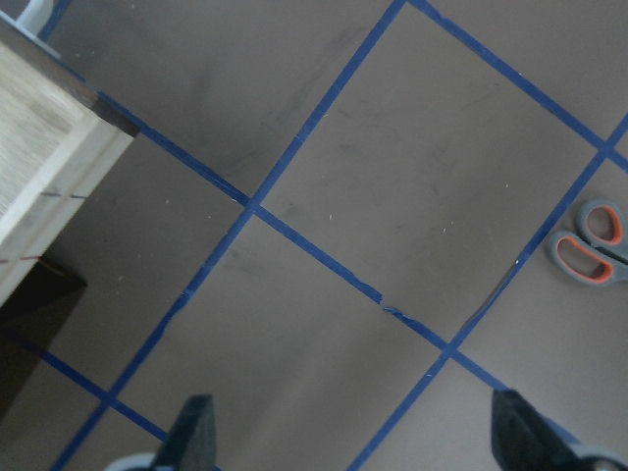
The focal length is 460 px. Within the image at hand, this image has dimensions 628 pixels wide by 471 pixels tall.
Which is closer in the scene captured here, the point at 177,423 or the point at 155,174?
the point at 177,423

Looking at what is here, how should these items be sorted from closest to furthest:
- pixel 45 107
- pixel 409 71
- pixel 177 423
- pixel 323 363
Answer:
pixel 177 423, pixel 45 107, pixel 409 71, pixel 323 363

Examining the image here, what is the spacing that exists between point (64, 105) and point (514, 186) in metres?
0.375

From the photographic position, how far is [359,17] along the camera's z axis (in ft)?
1.334

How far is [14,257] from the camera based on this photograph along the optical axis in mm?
287

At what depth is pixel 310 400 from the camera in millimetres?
446

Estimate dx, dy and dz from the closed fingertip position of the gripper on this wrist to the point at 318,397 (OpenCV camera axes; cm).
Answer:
(-0.9, 9.9, 28.5)

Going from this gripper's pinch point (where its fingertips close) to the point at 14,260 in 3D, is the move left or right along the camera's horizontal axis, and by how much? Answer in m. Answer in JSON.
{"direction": "left", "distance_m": 0.205}

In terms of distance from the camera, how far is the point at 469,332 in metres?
0.439

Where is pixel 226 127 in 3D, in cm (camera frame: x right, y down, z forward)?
(-8.1, -10.1, 41.7)

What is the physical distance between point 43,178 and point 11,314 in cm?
12.7

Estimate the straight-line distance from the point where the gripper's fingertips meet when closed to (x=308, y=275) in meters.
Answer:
0.273

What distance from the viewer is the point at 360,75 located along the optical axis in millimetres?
412

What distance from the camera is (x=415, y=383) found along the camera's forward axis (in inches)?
17.51

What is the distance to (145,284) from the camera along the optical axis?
432 millimetres

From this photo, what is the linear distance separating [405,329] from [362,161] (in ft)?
0.543

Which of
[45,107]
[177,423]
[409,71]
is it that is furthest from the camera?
[409,71]

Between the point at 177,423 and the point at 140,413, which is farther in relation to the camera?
the point at 140,413

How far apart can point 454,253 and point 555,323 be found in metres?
0.121

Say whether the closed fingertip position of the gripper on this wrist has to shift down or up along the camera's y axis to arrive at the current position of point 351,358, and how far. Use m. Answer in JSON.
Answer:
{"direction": "down", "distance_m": 0.060}

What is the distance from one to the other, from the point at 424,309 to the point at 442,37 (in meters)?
0.251

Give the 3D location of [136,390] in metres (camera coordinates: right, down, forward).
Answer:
(-0.174, 0.149, 0.443)

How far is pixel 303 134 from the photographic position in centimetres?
41.8

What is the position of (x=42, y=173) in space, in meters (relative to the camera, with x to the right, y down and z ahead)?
(-0.157, -0.037, 0.261)

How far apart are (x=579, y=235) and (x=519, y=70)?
16.5 centimetres

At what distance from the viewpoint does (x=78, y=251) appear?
16.87 inches
